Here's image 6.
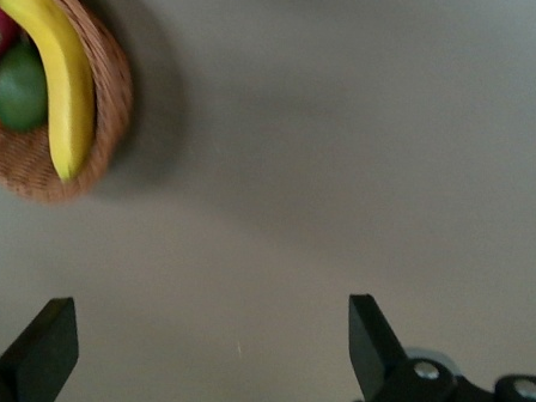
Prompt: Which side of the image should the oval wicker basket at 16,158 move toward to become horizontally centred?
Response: right

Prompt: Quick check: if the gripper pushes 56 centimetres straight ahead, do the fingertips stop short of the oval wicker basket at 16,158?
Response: Nope.

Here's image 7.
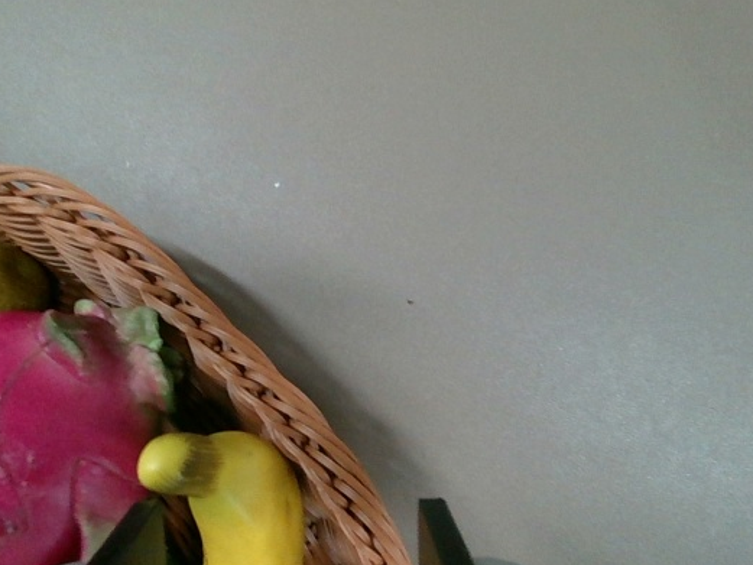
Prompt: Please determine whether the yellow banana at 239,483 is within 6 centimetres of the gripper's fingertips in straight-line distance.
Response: Yep.

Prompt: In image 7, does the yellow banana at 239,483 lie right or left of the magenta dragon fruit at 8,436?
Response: right

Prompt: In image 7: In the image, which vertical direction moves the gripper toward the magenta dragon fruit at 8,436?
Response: up

